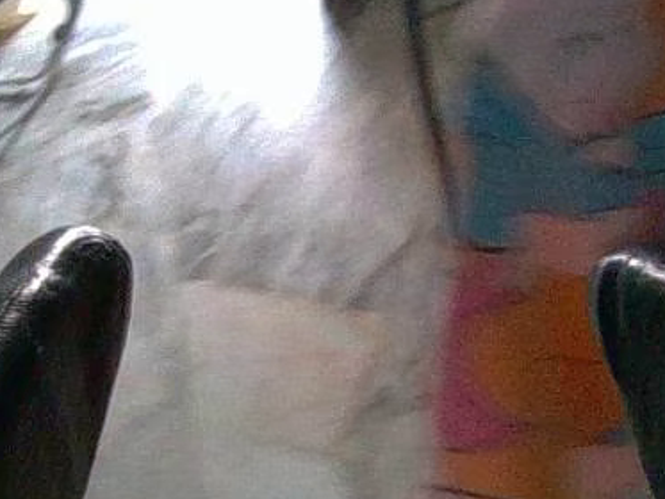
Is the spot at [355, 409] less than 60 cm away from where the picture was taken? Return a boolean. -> false
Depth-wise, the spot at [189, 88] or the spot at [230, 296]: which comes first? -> spot at [230, 296]
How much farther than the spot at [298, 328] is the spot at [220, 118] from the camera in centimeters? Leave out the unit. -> 34.2
